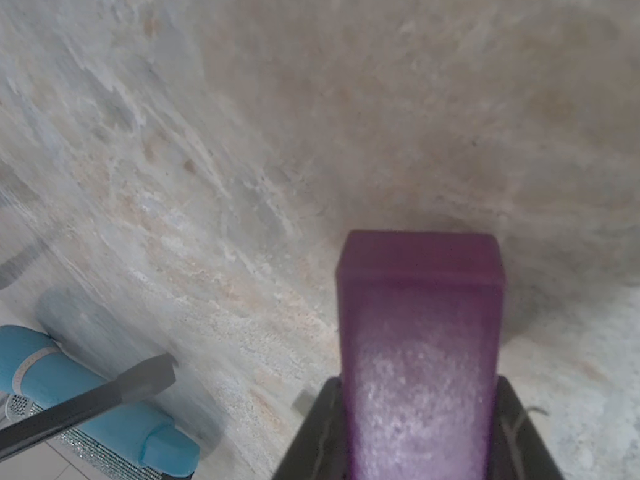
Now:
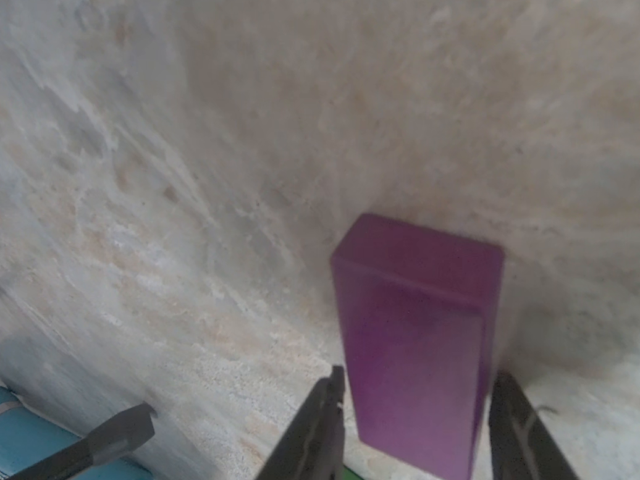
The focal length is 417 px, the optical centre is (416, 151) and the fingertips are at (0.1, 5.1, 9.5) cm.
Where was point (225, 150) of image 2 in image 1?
[235, 131]
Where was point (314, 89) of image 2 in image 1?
[307, 82]
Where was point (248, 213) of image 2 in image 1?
[254, 186]
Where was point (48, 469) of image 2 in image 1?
[78, 406]
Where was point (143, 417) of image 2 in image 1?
[166, 367]
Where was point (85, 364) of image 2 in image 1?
[116, 315]
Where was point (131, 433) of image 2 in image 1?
[155, 380]
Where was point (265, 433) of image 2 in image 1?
[271, 384]
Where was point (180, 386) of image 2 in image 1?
[197, 339]
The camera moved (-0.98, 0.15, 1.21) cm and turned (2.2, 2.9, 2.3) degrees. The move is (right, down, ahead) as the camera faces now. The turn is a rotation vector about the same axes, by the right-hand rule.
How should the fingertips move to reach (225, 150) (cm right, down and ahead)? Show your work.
Same point in image 1: (235, 131)
Lens distortion: small
Without the rotation = (235, 131) rotated by (-2.2, -2.9, -2.3) degrees = (209, 155)
Disparity in x = 209 - 225 = -16 px
Pixels from centre = 209 - 416 = -207 px
Depth = (focal length · move right - pixels from centre · move ahead) / disparity = (417 · (-0.98) - (-207) · 1.21) / (-16) = (-408.66 - (-250.47)) / (-16) = -158.19 / (-16) = 9.9 cm
Right of the camera = (x - centre x) · depth / focal length = (225 - 416) · 9.9 / 417 = -4.5 cm
Down from the camera = (y - centre y) · depth / focal length = (150 - 151) · 9.9 / 417 = 0.0 cm
Offset = (right, down, depth) - fingertips = (-4.5, 0.0, 9.9) - (0.1, 5.1, 9.5) = (-4.6, -5.1, 0.4) cm
Is that point where the fingertips would close? no
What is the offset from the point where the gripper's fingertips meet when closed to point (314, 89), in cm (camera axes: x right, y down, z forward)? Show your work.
Same point in image 1: (307, 82)
Lens distortion: small
Without the rotation = (307, 82) rotated by (-2.2, -2.9, -2.3) degrees = (282, 102)
Disparity in x = 282 - 314 = -32 px
Pixels from centre = 282 - 416 = -134 px
Depth = (focal length · move right - pixels from centre · move ahead) / disparity = (417 · (-0.98) - (-134) · 1.21) / (-32) = (-408.66 - (-162.14)) / (-32) = -246.52 / (-32) = 7.7 cm
Right of the camera = (x - centre x) · depth / focal length = (314 - 416) · 7.7 / 417 = -1.9 cm
Down from the camera = (y - centre y) · depth / focal length = (89 - 151) · 7.7 / 417 = -1.1 cm
Offset = (right, down, depth) - fingertips = (-1.9, -1.1, 7.7) - (0.1, 5.1, 9.5) = (-2.0, -6.2, -1.8) cm
Is that point where the fingertips would close? no
